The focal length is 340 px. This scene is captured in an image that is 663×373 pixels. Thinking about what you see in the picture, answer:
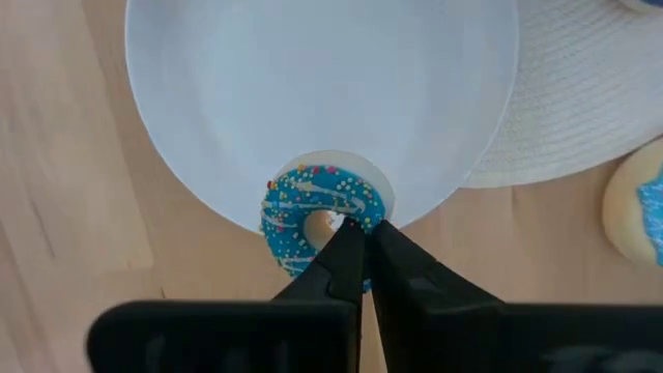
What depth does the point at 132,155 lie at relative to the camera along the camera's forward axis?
205mm

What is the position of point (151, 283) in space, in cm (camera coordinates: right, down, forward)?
(-12.1, 6.6, 22.4)

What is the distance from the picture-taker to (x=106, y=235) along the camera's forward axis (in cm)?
21.7

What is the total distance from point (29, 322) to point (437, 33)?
327 mm

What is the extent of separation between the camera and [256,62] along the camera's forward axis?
18.8 centimetres

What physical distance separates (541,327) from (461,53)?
178 mm

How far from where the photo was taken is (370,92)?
0.190 metres

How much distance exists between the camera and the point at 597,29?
7.26 inches

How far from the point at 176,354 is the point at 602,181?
0.816 feet

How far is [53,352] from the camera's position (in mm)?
237

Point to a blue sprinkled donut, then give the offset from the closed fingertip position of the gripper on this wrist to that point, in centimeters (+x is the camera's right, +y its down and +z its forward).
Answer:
[315, 224], offset (-1.6, -0.6, -0.1)

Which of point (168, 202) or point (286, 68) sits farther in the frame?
point (168, 202)

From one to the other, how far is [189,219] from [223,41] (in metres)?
0.110

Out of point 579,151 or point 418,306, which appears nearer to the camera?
point 418,306

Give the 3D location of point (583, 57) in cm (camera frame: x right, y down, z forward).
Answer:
(14.4, -7.3, 18.8)

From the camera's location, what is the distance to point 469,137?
0.183 metres

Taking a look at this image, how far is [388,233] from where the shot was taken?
9.2cm
